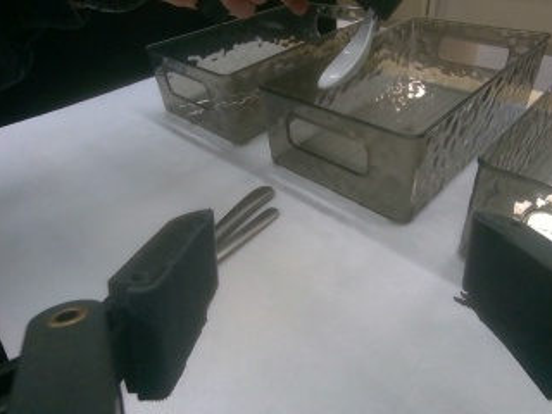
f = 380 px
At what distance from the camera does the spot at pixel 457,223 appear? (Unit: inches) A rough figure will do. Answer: ~11 in.
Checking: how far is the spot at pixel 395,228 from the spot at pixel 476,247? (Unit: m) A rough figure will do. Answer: ~0.19 m.
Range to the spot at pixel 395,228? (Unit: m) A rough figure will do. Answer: ~0.28 m.
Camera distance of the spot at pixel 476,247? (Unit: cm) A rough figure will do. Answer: ~9 cm.
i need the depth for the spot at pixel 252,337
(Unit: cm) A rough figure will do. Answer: ~22 cm.
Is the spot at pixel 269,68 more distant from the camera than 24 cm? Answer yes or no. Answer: Yes.
